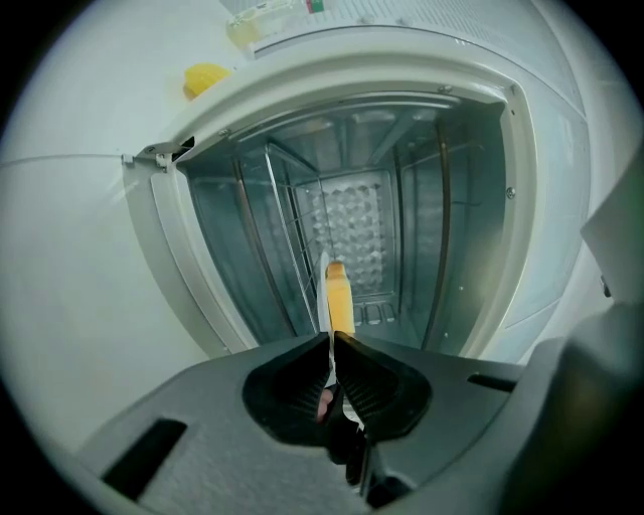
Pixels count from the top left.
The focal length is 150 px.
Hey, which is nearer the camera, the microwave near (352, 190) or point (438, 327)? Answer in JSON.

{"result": "point (438, 327)"}

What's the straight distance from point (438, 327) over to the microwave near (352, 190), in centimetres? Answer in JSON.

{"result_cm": 26.6}

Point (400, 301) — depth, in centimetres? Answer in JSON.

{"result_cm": 32.7}

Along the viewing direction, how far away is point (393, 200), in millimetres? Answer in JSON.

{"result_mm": 264}

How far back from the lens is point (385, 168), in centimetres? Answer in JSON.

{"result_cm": 24.8}

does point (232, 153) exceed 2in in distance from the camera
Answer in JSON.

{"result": true}

